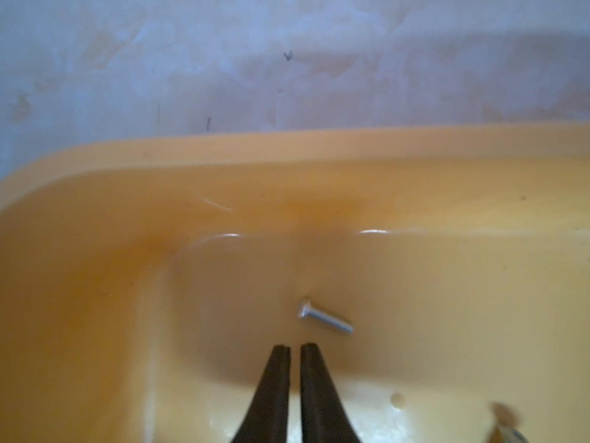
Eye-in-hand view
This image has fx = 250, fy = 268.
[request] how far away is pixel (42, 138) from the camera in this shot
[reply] about 120 mm
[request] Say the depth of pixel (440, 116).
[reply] about 111 mm
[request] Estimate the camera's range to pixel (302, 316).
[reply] about 106 mm
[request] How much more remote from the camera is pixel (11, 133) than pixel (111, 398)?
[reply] about 26 mm
